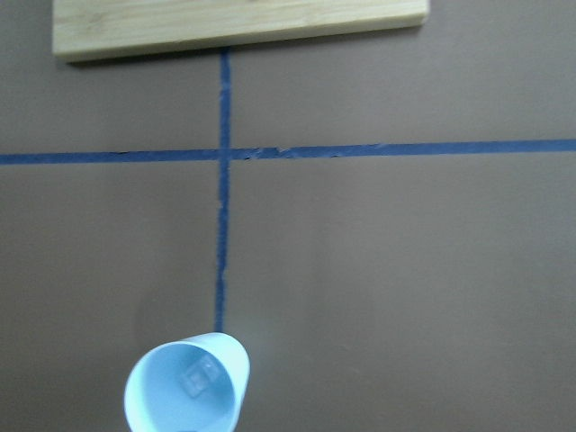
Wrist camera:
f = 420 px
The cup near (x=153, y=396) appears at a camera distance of 308 millimeters.
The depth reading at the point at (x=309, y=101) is 363 millimeters.
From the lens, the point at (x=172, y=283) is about 364 millimeters away.
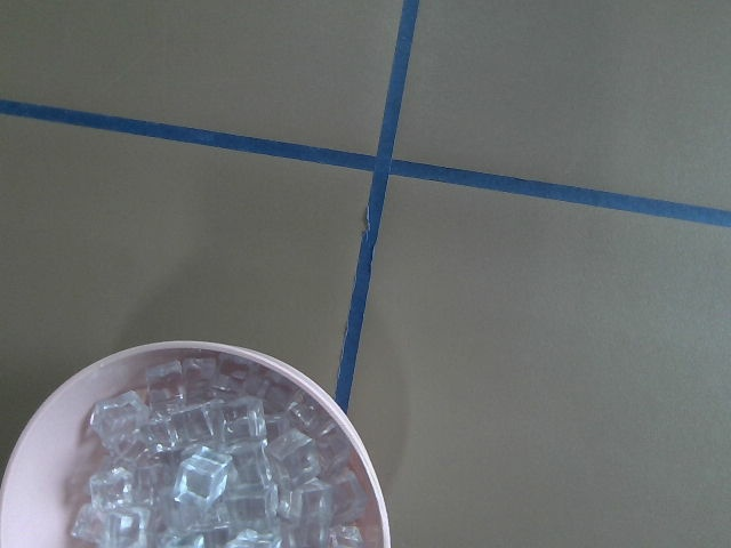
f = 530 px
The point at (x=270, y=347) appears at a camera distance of 359 millimeters.
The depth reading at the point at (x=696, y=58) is 335 millimeters.
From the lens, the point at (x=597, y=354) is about 343 millimeters away.
